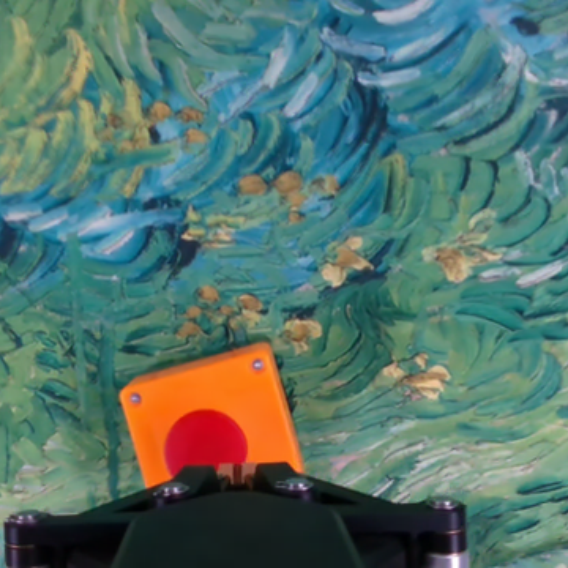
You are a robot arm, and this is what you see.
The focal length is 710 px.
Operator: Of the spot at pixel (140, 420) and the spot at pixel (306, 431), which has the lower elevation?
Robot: the spot at pixel (306, 431)
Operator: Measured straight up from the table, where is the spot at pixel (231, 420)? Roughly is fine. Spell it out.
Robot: seventy-eight millimetres
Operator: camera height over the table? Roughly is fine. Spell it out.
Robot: four hundred seven millimetres
